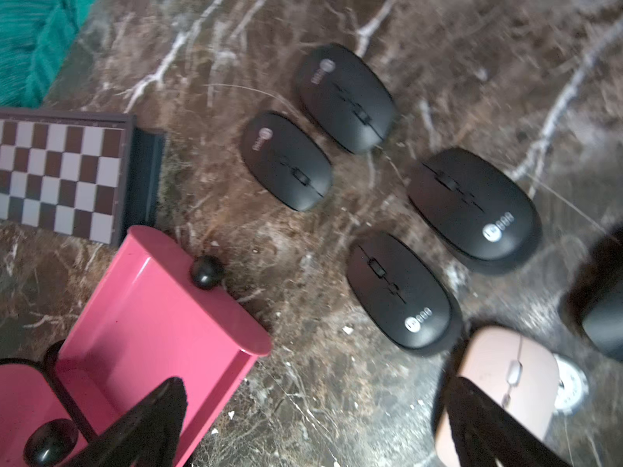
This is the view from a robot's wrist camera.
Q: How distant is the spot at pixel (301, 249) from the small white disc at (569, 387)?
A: The distance separating the small white disc at (569, 387) and the spot at pixel (301, 249) is roughly 22.6 cm.
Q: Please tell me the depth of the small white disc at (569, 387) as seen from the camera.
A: The small white disc at (569, 387) sits 18.6 cm from the camera.
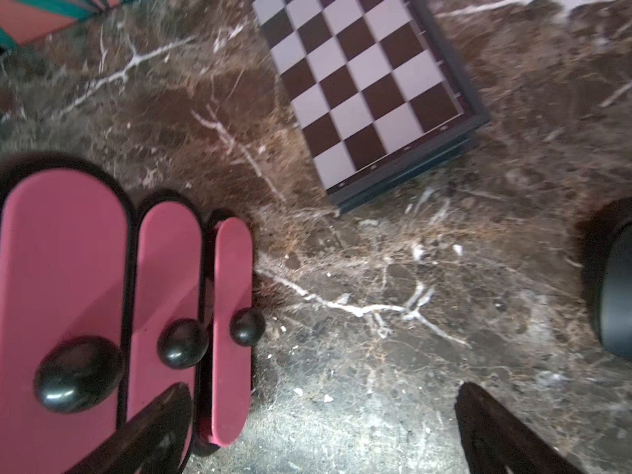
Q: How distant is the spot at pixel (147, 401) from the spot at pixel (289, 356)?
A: The distance separating the spot at pixel (289, 356) and the spot at pixel (147, 401) is roughly 11.7 cm.
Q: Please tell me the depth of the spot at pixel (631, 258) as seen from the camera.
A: The spot at pixel (631, 258) sits 15.8 cm from the camera.
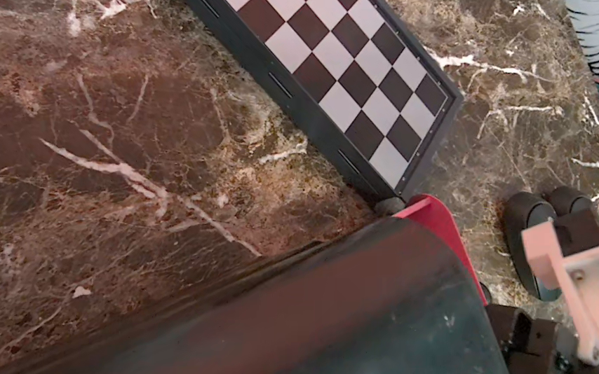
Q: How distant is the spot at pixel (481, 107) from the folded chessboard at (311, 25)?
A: The distance separating the folded chessboard at (311, 25) and the spot at pixel (481, 107) is roughly 22.5 cm.
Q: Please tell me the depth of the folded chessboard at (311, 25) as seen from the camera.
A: The folded chessboard at (311, 25) sits 34.7 cm from the camera.
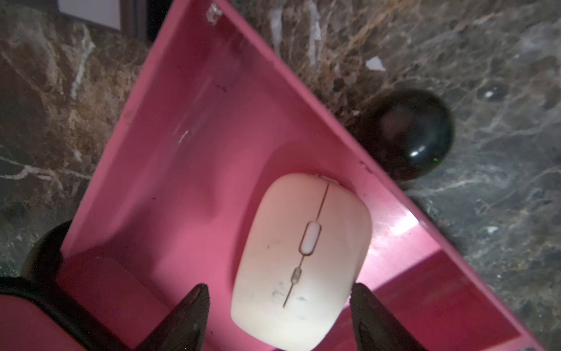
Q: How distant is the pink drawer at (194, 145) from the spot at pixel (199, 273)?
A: The distance separating the spot at pixel (199, 273) and the pink drawer at (194, 145) is roughly 8.8 cm.
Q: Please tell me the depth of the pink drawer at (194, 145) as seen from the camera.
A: The pink drawer at (194, 145) sits 11.7 cm from the camera.
